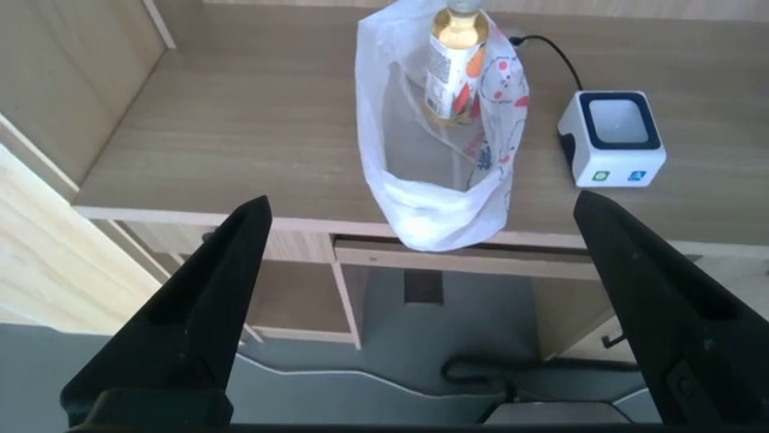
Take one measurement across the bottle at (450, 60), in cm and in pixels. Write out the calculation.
Real span: about 6.5 cm
Endpoints: (429, 58), (482, 64)
Span in pixels = sqrt((482 - 429)^2 + (64 - 58)^2) = 53 px
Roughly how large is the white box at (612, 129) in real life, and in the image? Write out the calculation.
Real span: about 12.0 cm
Endpoints: (612, 92), (612, 185)
Span in pixels = 185 - 92 = 93 px
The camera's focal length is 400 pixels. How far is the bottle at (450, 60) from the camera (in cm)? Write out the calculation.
Distance = focal length * real span / span in pixels = 400 * 6.5 / 53 = 49.1 cm
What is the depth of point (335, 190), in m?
0.50
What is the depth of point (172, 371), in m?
0.07
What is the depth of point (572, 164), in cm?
50.8
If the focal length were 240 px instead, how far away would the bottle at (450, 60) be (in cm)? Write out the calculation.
Distance = focal length * real span / span in pixels = 240 * 6.5 / 53 = 29.4 cm
